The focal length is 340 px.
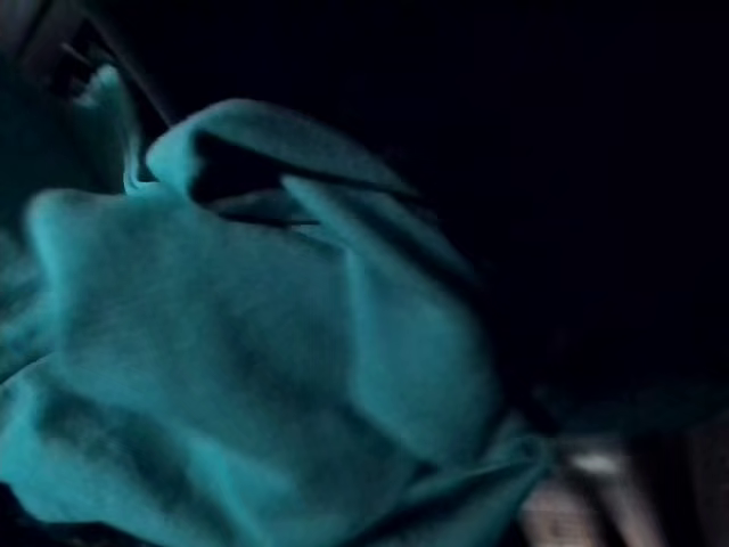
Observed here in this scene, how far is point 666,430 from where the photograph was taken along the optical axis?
86 mm

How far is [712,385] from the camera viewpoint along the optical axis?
91mm

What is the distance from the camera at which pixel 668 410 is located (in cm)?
8.6

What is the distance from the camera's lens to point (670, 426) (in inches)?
3.36
